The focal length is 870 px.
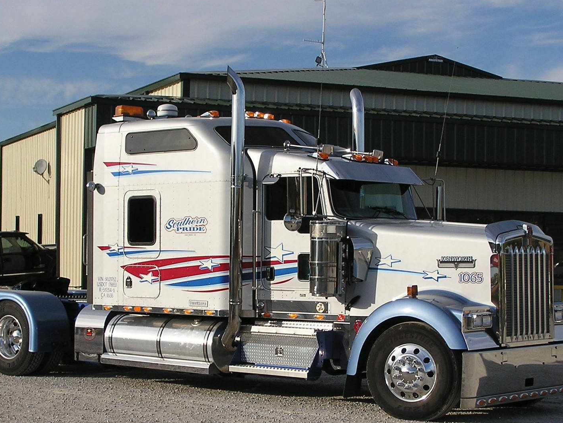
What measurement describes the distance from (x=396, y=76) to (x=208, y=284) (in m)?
22.6

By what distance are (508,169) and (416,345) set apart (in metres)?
15.8

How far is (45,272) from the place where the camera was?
21075 millimetres

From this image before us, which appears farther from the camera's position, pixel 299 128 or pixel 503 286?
pixel 299 128

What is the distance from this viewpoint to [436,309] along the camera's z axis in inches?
333

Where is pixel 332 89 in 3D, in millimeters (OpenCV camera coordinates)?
(1440, -3455, 24630)

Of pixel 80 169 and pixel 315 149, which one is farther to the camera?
pixel 80 169

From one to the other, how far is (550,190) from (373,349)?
1678cm

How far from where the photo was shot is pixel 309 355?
930 centimetres

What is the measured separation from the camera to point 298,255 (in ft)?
32.0

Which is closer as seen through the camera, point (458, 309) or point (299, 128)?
point (458, 309)

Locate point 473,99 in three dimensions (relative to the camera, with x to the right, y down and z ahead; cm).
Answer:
(594, -345, 2706)

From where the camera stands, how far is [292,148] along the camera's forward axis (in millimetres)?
10426

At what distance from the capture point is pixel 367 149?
20.9 metres

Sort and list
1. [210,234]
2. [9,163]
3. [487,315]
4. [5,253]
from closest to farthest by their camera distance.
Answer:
[487,315]
[210,234]
[5,253]
[9,163]

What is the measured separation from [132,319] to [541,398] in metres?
4.96

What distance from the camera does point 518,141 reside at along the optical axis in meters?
22.6

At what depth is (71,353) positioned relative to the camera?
39.5 feet

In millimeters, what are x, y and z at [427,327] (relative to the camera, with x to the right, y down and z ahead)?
(1431, 1134, 8563)

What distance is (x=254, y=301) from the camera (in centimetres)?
1002

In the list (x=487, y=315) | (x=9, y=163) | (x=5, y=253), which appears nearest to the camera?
(x=487, y=315)

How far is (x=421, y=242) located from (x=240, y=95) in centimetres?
273

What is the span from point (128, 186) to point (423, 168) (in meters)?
13.3
